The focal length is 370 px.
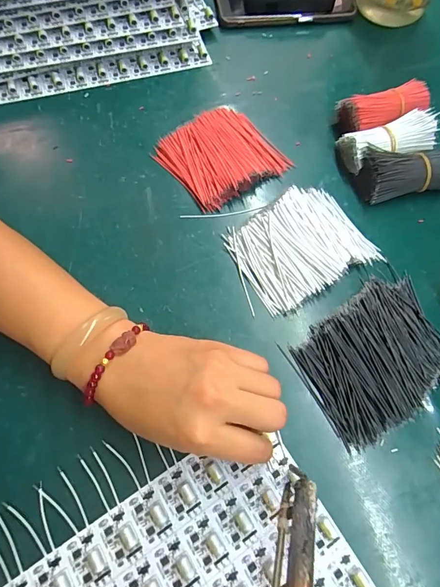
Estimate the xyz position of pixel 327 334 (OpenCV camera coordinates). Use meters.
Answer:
(0.086, 0.033, 0.297)

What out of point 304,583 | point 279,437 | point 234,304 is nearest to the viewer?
point 304,583

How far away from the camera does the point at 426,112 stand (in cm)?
34.4

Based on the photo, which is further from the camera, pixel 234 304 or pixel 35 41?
pixel 35 41

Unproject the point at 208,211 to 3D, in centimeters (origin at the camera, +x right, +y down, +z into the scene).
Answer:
(-1.1, -7.7, 34.2)

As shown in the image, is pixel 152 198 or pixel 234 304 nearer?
pixel 234 304

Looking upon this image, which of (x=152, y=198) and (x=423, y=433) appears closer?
(x=423, y=433)

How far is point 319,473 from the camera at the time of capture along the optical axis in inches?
10.74

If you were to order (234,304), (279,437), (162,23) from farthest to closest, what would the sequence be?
(162,23), (234,304), (279,437)

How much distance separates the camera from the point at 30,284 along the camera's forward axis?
253 millimetres

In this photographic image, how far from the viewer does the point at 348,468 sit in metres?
0.275

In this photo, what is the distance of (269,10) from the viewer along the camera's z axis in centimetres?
41.6

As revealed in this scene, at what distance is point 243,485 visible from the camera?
0.875ft

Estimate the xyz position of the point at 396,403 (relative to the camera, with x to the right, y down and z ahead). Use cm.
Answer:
(13.1, 8.1, 27.5)

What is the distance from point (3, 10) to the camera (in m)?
0.347

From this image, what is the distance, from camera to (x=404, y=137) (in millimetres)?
342

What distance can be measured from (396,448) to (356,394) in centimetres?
4.8

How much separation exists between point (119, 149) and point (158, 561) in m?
0.342

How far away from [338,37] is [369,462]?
45.9 centimetres

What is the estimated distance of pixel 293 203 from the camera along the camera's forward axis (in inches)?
12.81

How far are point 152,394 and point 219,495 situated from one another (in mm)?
97

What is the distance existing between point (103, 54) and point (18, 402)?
0.349 metres

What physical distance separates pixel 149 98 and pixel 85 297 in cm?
24.3
